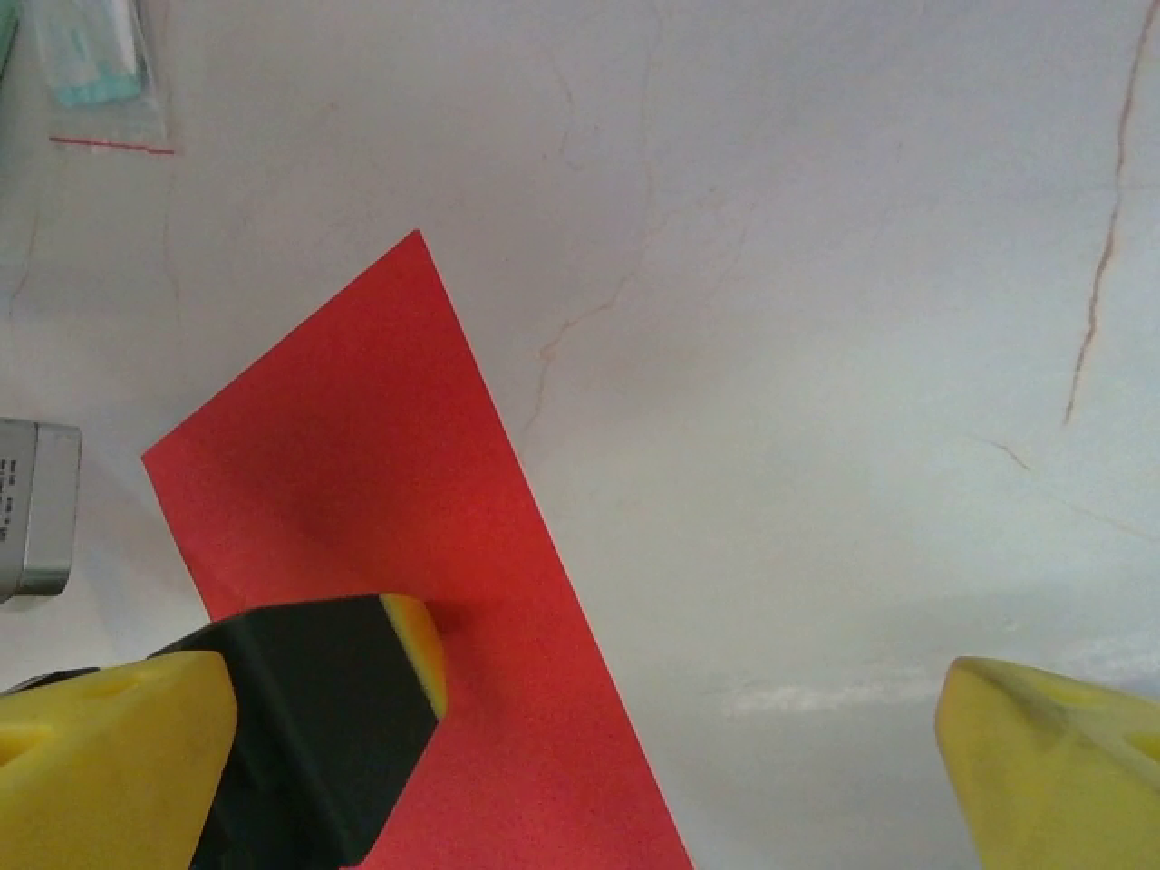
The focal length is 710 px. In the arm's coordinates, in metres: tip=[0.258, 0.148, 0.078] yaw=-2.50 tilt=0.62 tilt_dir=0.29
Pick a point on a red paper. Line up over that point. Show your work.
Red paper: pixel (352, 466)
Going straight down, the gripper lands at: (764, 527)
Error right in the picture ≈ -0.129 m
Error up in the picture ≈ -0.009 m, ignoring height (the point only appears above the landing spot because of the viewpoint)
Picture right, in the arm's axes = (cos(yaw), sin(yaw)) = (cos(-2.50), sin(-2.50)) = (-0.801, -0.598)
Picture up, in the arm's axes = (-sin(yaw), cos(yaw)) = (0.598, -0.801)
Move = error right × picture right + error up × picture up = -0.129 × (-0.801, -0.598) + (-0.009) × (0.598, -0.801) = (0.098, 0.084) m
Target = tip + move = (0.258, 0.148) + (0.098, 0.084) = (0.356, 0.232) m
Distance to move = √(0.098² + 0.084²) = 0.129 m
Lined up before the move (within 0.02 m)? 0.129 ≥ 0.02, so no
